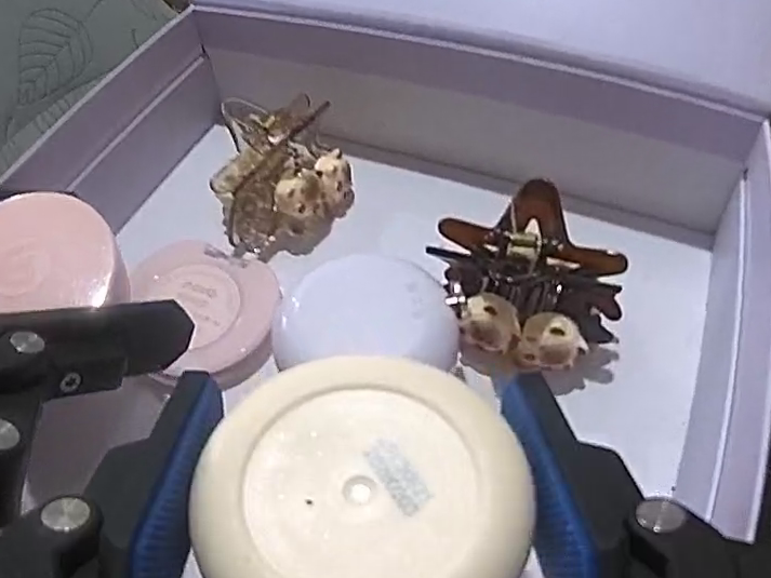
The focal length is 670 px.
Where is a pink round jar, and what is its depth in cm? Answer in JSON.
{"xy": [31, 264], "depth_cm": 14.7}
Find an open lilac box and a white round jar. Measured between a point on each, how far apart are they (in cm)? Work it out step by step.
Open lilac box: pixel (756, 220), depth ≈ 16.8 cm
White round jar: pixel (367, 319), depth ≈ 16.8 cm
Difference in the image plane ≈ 11.5 cm
Depth difference = 16.8 − 16.8 = 0.0 cm
Distance = √(difference in the image plane² + depth difference²) = √(11.5² + 0.0²) = 11.5 cm
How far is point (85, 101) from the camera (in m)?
0.219
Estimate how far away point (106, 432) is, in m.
0.190
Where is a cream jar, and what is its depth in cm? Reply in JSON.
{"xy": [361, 492], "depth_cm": 8.5}
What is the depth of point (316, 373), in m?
0.100
